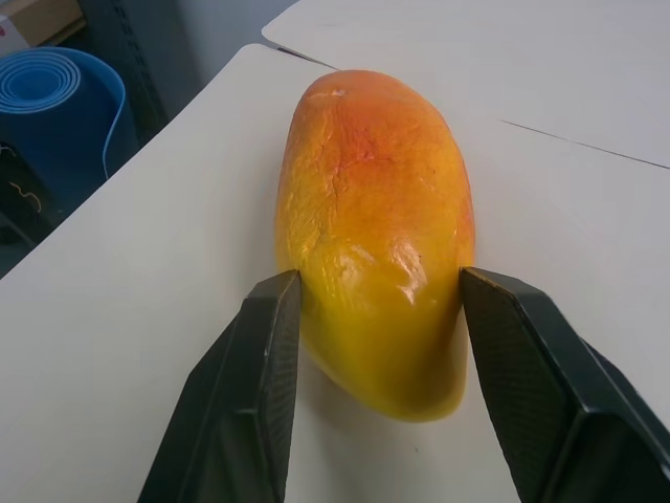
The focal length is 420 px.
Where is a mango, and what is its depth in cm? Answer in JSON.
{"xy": [371, 235], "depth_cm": 9.0}
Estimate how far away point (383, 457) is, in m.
0.104
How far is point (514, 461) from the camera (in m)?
0.074
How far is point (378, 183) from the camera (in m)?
0.097
